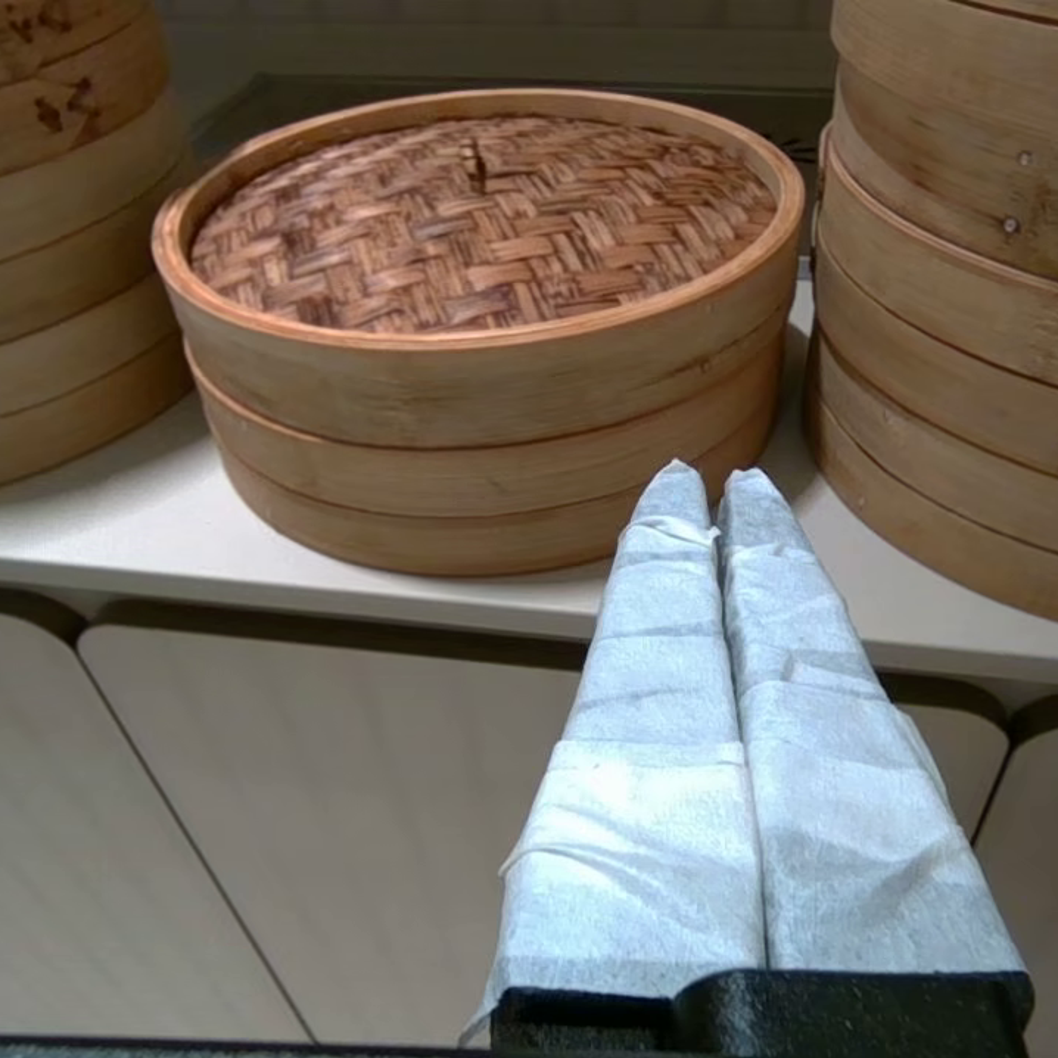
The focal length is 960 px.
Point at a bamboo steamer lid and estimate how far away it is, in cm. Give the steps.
Location: (472, 267)
Endpoints: (168, 283), (795, 254)
Size in pixels = √((795 − 168)² + (283 − 254)²) = 628 px
Real size ≈ 23.7 cm
Depth = focal length × real size ÷ size in pixels = 960 × 23.7 ÷ 628 = 36.2 cm
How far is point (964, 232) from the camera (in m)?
0.30
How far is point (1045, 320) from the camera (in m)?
0.30
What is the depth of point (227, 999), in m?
0.74
